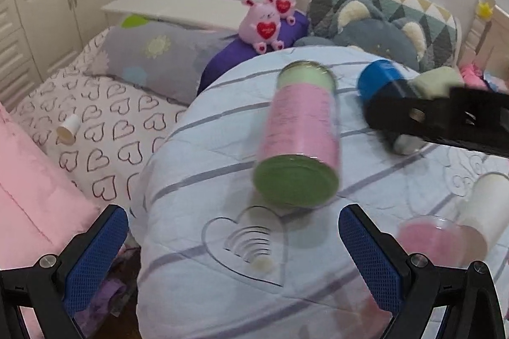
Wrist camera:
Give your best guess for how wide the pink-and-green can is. 6 centimetres
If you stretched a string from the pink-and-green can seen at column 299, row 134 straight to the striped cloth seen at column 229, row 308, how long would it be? 13 centimetres
